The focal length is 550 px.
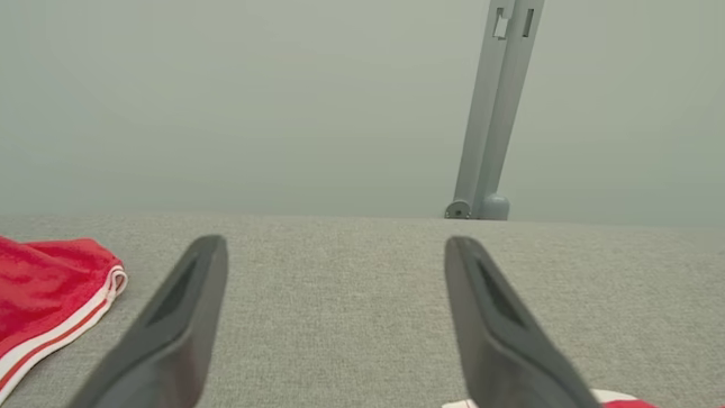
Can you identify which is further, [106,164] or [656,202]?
[656,202]

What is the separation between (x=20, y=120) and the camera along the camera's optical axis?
2.242ft

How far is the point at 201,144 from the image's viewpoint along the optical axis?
724 millimetres

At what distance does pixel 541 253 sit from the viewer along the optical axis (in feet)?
1.453

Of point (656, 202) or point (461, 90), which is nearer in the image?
point (461, 90)

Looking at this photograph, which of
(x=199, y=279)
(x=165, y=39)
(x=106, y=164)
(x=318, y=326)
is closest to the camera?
(x=199, y=279)

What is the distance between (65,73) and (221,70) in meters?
0.196

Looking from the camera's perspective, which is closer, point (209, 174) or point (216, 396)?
point (216, 396)

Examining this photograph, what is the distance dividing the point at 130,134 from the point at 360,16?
33.2cm

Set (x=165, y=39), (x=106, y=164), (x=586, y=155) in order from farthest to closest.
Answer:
(x=586, y=155) > (x=106, y=164) > (x=165, y=39)

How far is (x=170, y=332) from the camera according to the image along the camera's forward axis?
0.254ft

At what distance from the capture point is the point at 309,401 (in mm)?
278

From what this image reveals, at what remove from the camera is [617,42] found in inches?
28.89

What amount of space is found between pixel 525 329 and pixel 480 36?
67.0 cm

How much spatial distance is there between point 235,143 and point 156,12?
7.30 inches

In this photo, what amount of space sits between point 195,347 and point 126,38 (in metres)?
0.670

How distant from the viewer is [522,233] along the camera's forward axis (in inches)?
19.04

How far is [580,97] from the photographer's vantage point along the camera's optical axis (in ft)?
2.506

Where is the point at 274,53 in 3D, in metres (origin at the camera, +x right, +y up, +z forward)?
(-0.109, 0.187, 0.682)

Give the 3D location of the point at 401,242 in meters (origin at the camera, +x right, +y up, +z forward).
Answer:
(0.031, -0.030, 0.439)

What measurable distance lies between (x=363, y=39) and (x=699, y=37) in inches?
17.11

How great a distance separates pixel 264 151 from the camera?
738 millimetres

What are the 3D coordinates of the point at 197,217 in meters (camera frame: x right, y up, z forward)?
(-0.138, -0.011, 0.450)
